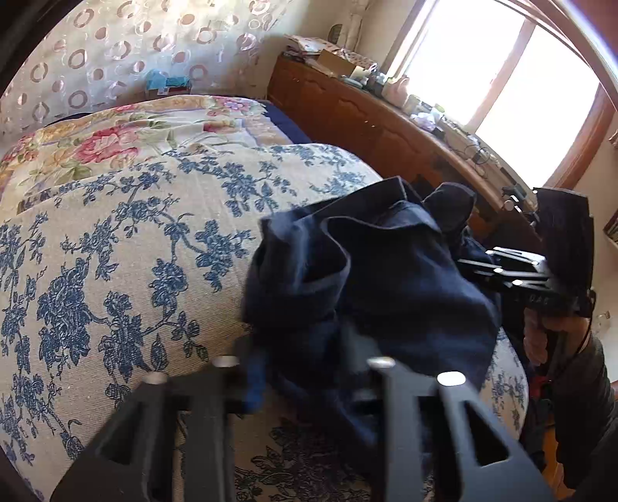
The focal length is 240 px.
the surface at (149,88) to the surface at (402,149) dist	159.7 cm
distance camera to the surface at (402,149)	104.6 cm
camera-to-bed seen at (115,231) distance	12.4 cm
lens-to-surface at (474,280) distance	18.2 cm
